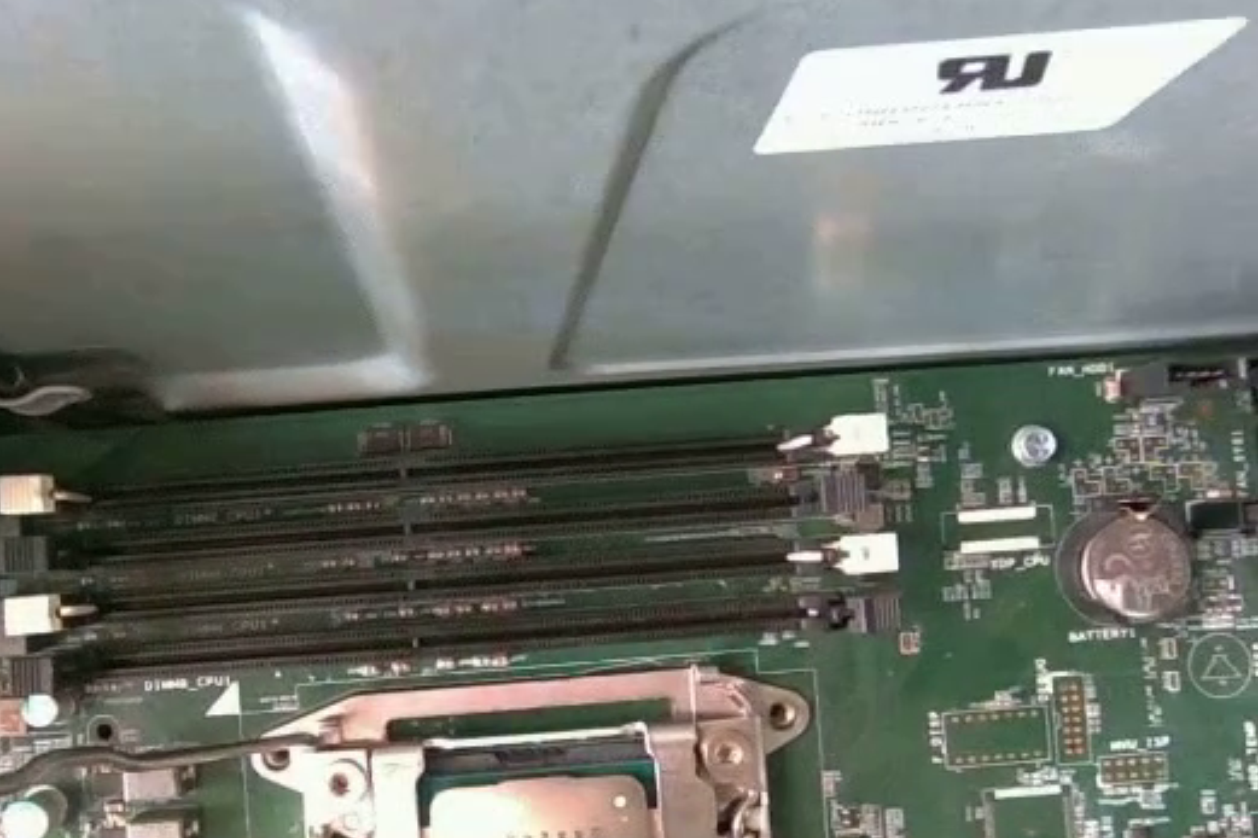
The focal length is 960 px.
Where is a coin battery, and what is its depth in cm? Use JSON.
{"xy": [1121, 563], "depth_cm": 17.4}
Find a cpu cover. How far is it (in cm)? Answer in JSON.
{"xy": [737, 774], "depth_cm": 17.1}
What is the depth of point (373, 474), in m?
0.177
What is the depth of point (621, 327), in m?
0.143
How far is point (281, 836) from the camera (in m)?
0.176
